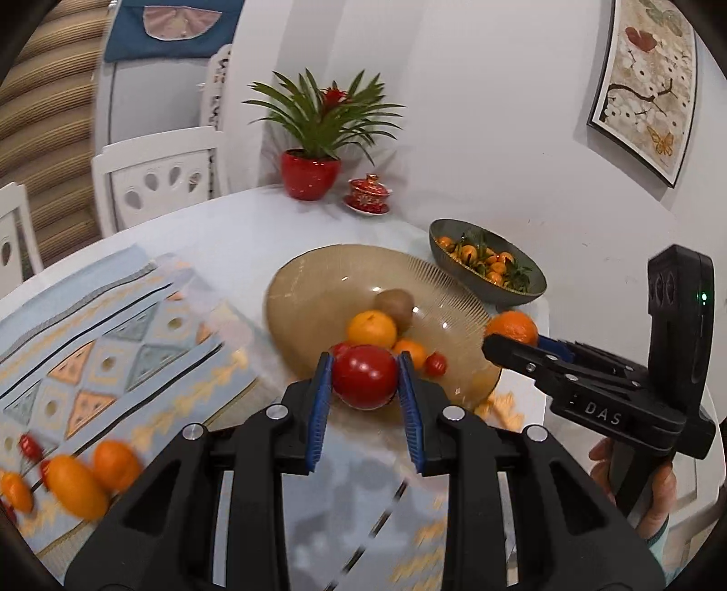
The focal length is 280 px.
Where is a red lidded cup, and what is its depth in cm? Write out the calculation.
Location: (368, 196)
Opposite edges: (348, 192), (389, 195)
Apparent span = sqrt((389 - 348)^2 + (195 - 192)^2) = 41 px
True span ≈ 9.6 cm
Distance from the camera = focal length * true span / apparent span = 280 * 9.6 / 41 = 65.6 cm
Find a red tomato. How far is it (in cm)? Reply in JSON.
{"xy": [365, 376], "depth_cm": 10.9}
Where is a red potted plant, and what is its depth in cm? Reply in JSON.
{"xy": [314, 168], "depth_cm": 60.3}
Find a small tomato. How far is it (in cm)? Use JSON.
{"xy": [435, 364], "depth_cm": 30.8}
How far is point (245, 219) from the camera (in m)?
0.53
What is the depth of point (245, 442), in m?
0.06
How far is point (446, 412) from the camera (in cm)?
7.7
